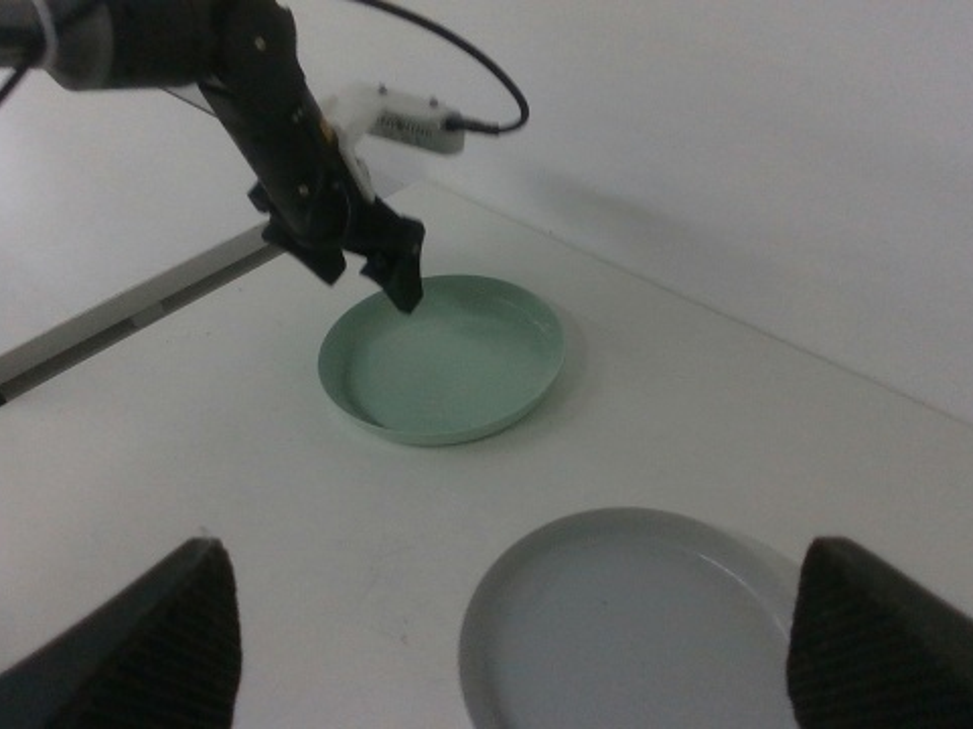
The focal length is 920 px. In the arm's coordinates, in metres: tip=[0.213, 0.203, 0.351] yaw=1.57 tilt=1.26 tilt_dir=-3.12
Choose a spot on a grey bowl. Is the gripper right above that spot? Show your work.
Grey bowl: pixel (629, 618)
Going straight down, the gripper lands: below the image
Gap right in the image ≈ 0.061 m
Gap up in the image ≈ 0.243 m
Image right, in the arm's axes = (cos(yaw), sin(yaw)) = (cos(1.57), sin(1.57)) = (0.001, 1.000)
Image up, in the arm's axes = (-sin(yaw), cos(yaw)) = (-1.000, 0.001)
Move = gap right × image right + gap up × image up = 0.061 × (0.001, 1.000) + 0.243 × (-1.000, 0.001) = (-0.243, 0.061) m
New position = tip + move = (0.213, 0.203) + (-0.243, 0.061) = (-0.030, 0.264) m
Length of the move = √((-0.243)² + 0.061²) = 0.251 m
Lined up (within 0.02 m)? 0.251 ≥ 0.02, so no
